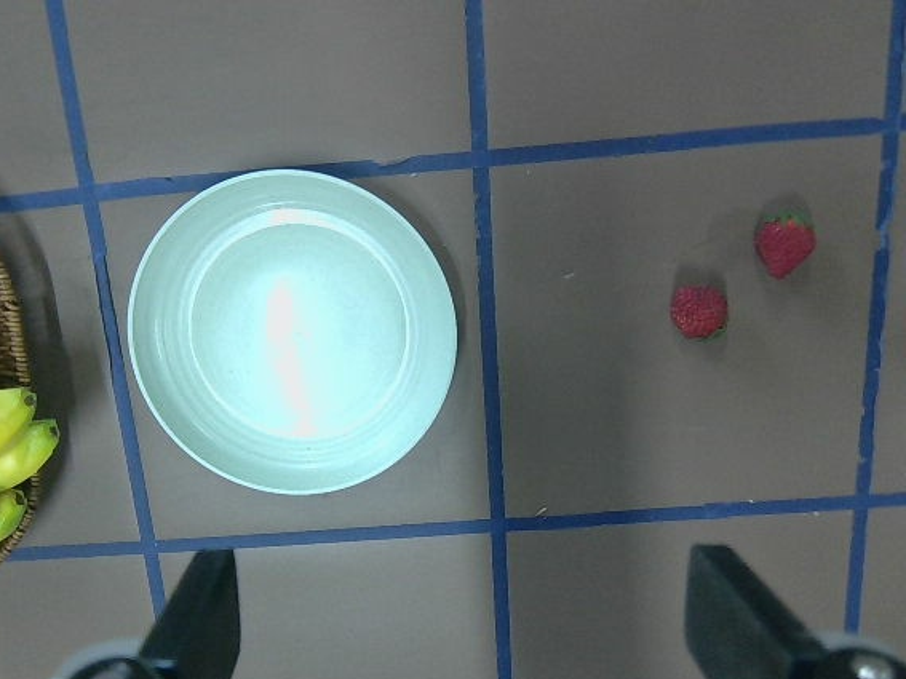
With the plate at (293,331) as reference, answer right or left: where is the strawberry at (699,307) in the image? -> right
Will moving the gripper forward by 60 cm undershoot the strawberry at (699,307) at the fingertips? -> no
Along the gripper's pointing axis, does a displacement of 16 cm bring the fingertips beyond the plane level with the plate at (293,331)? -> no
